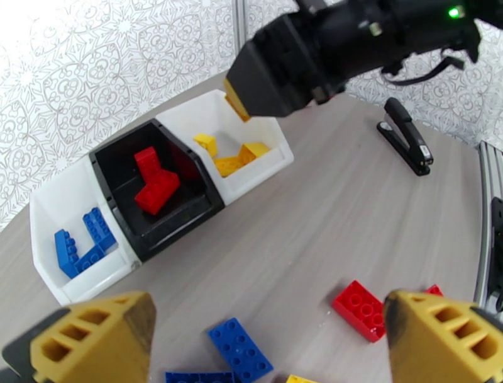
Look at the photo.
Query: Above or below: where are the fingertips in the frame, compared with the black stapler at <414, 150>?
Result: below
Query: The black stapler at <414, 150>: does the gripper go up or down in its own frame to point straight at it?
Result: down
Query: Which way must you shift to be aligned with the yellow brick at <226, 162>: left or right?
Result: left
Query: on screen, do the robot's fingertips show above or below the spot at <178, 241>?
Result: below
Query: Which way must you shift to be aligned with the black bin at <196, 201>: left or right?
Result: left
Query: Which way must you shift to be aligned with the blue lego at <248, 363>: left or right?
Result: left
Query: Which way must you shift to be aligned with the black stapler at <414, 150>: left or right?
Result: right
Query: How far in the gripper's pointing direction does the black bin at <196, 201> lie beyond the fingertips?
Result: 19.2cm
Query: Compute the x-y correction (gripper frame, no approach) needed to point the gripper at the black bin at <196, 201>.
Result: left 7.8cm, then down 6.8cm
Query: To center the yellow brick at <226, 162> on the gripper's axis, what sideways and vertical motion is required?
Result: left 5.6cm, then down 6.5cm
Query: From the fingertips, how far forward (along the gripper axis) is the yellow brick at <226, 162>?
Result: 29.6cm
